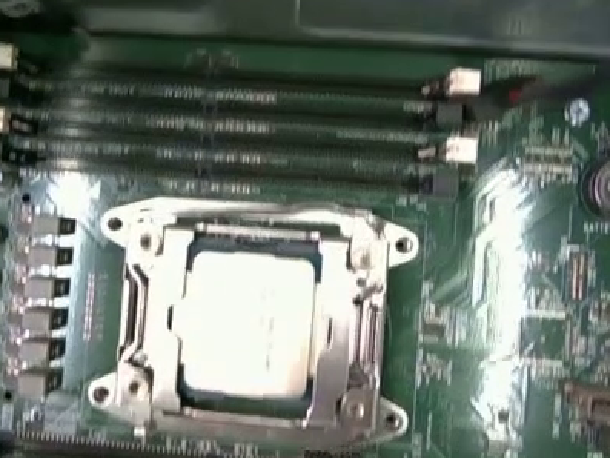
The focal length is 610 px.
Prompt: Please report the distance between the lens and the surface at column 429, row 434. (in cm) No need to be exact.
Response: 20

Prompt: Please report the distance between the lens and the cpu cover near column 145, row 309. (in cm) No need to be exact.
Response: 19

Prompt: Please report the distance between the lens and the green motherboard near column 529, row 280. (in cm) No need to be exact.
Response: 20

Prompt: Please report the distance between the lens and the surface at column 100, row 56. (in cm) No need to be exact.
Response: 20

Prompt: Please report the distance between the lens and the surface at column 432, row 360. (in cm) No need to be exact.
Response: 20

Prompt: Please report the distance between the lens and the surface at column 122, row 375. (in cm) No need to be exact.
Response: 19

